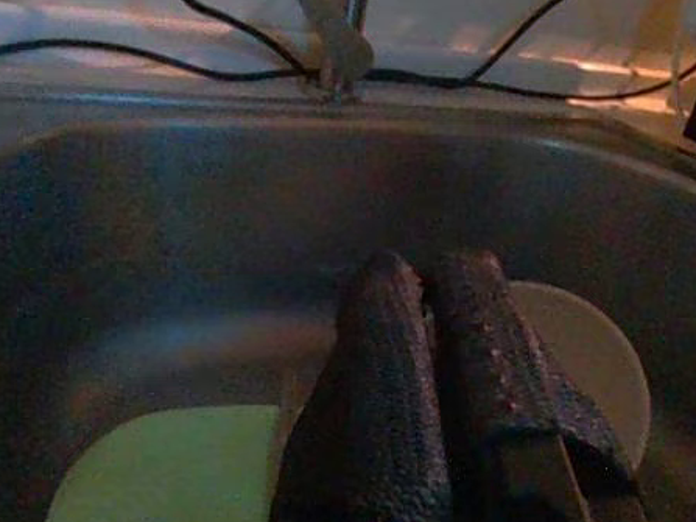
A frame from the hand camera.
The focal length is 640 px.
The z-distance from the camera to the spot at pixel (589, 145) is 469 millimeters.
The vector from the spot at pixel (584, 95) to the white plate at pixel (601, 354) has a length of 323 millimeters.
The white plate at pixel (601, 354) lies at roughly 364 millimeters from the camera.
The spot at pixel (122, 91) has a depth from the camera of 362 millimeters.
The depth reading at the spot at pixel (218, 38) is 434 millimeters.
